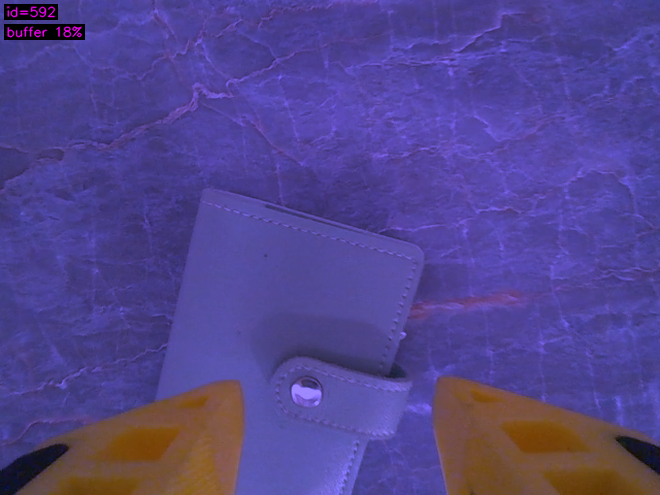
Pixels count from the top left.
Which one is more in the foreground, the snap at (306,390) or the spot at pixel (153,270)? The snap at (306,390).
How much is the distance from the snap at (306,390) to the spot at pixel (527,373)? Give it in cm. 8.2cm.
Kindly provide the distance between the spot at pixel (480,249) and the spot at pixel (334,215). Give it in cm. 5.3cm.
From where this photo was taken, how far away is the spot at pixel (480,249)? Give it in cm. 14.2cm.
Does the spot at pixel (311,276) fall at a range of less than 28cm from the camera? Yes.
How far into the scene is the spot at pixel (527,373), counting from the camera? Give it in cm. 14.7cm.
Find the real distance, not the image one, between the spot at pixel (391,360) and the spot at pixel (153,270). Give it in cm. 9.1cm.
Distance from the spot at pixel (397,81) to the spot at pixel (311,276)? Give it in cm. 7.2cm.
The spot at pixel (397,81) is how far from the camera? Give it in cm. 13.7cm.
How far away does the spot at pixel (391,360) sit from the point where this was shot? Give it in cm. 13.2cm.
